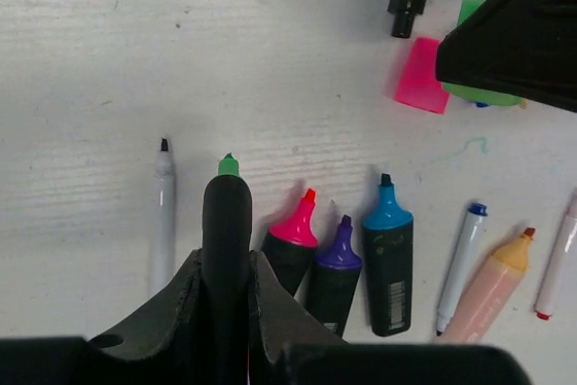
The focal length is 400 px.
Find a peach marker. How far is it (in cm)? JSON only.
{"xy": [490, 286], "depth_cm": 23.5}
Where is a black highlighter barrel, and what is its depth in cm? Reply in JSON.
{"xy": [228, 220], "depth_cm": 12.8}
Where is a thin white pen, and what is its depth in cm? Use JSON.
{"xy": [163, 220], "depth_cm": 19.6}
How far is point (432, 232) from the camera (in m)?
0.228
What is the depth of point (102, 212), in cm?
19.1
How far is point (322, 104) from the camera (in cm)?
19.4
